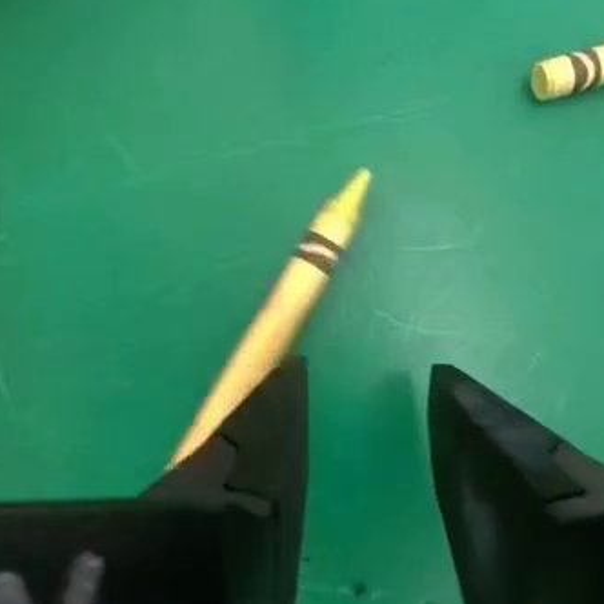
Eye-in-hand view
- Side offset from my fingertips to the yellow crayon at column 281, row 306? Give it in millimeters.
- Maybe 18 mm to the left.
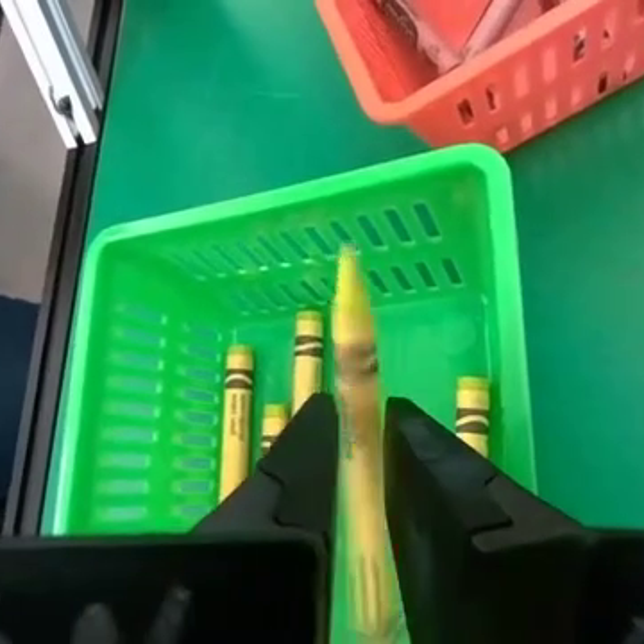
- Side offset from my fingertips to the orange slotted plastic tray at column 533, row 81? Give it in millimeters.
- Maybe 43 mm to the right.
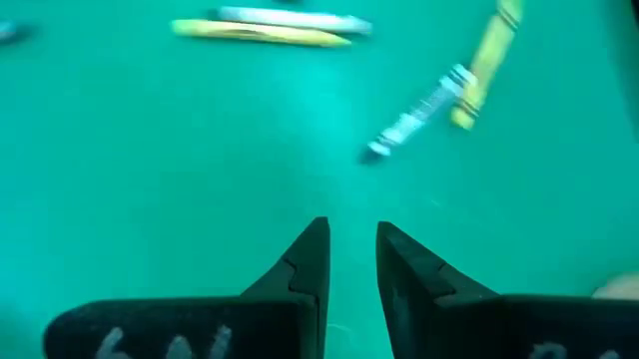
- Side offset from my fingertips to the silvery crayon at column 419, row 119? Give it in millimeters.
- Maybe 46 mm to the right.
